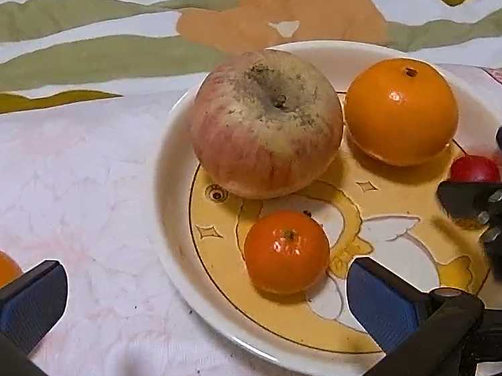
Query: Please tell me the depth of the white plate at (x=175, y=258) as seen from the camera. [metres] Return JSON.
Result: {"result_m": 0.207}
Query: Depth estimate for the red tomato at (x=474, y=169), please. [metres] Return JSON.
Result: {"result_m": 0.227}
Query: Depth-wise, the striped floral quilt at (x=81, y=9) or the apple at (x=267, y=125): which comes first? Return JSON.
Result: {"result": "apple"}
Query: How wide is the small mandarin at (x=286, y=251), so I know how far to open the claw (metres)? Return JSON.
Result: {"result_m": 0.037}
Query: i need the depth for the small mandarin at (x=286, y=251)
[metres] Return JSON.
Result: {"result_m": 0.203}
